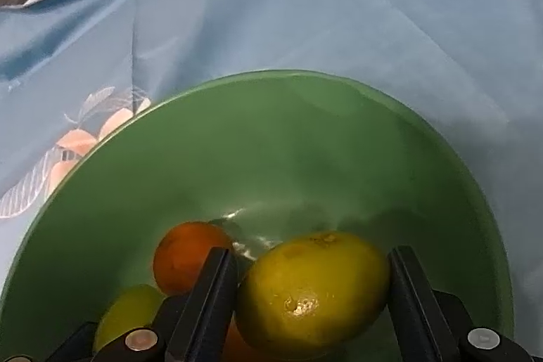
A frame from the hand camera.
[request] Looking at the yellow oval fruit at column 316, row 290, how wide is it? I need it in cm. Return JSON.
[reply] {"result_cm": 3.0}
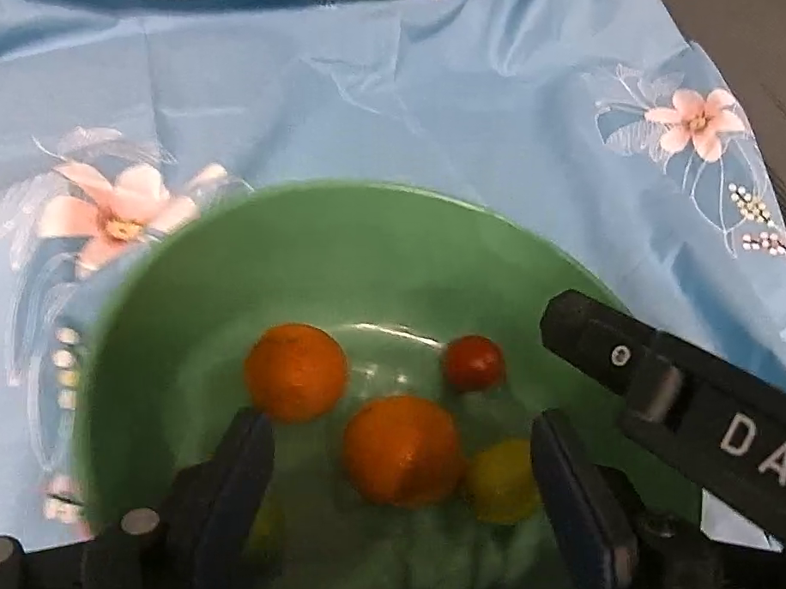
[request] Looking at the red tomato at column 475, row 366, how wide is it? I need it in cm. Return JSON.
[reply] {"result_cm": 2.7}
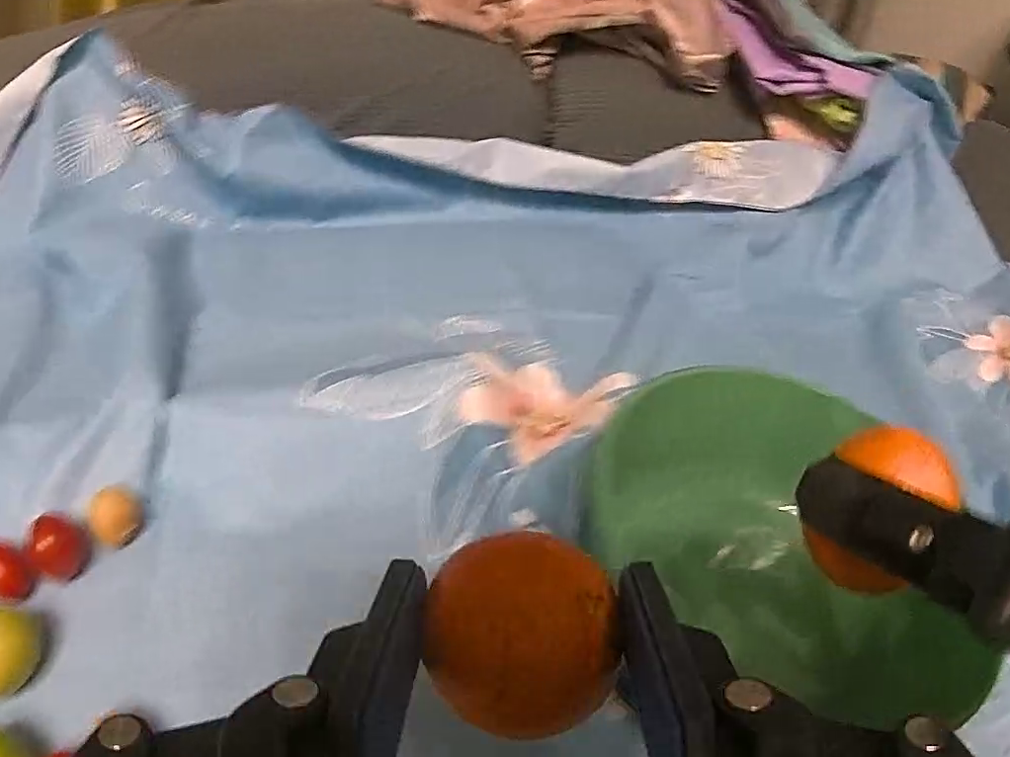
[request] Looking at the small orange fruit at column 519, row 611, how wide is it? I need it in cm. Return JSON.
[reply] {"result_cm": 3.5}
